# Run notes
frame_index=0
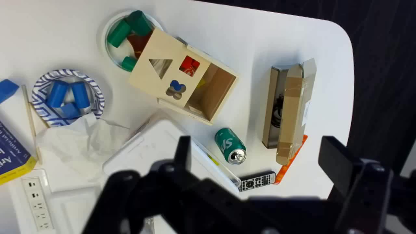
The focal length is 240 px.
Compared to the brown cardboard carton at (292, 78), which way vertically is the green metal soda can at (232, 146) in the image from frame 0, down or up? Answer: down
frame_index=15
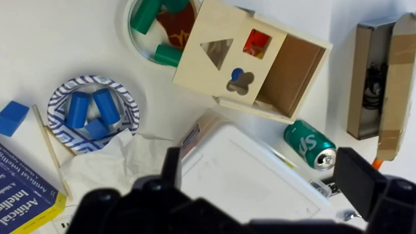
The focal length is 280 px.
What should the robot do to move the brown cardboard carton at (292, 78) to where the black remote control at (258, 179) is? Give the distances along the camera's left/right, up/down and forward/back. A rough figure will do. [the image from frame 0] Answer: left 4 centimeters, down 33 centimeters and forward 24 centimeters
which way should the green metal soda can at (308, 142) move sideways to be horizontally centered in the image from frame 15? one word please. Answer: left
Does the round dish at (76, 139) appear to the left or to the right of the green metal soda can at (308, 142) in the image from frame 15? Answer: left
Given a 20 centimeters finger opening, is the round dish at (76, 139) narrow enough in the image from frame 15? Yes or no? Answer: yes
